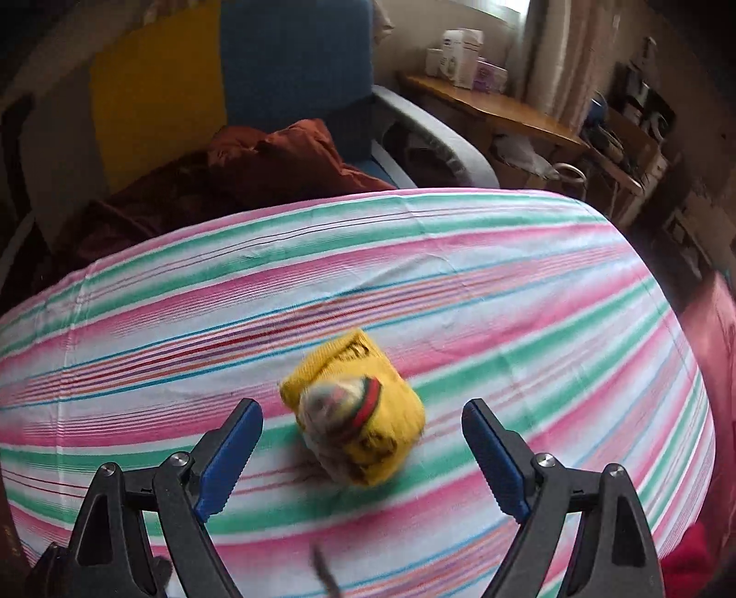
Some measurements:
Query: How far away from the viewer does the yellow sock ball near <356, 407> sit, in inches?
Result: 4.4 inches
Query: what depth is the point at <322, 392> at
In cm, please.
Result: 11.6 centimeters
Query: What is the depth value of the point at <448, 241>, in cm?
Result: 23.6 centimeters
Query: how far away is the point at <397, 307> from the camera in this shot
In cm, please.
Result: 19.6 centimeters
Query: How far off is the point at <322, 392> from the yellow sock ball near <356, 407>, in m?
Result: 0.016 meters
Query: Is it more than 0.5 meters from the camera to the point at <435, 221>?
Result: no
